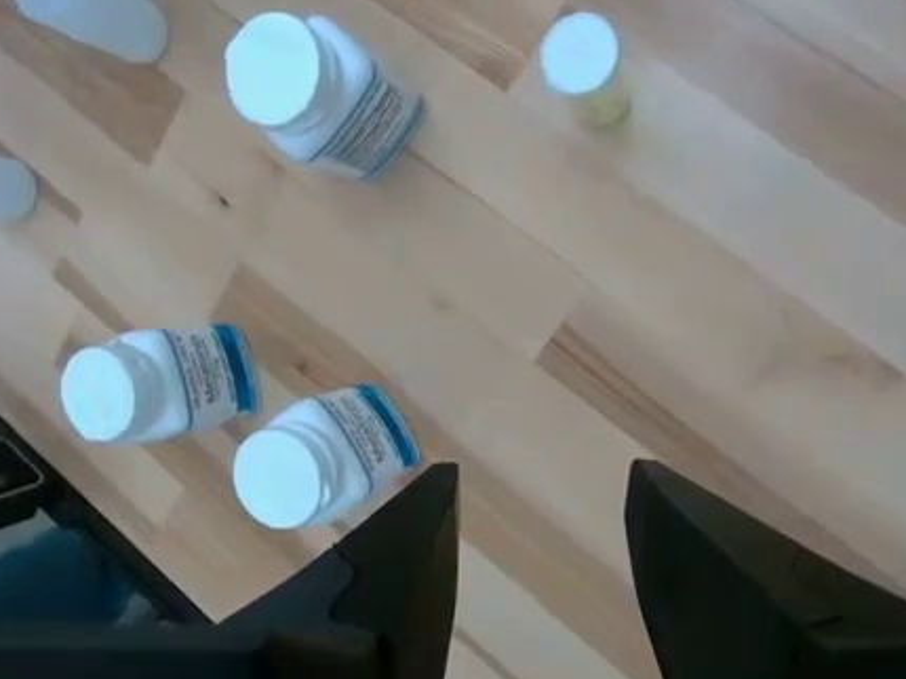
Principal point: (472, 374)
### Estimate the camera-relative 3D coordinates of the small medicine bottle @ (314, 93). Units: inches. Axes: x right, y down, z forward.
(-2.3, -3.9, 9.4)

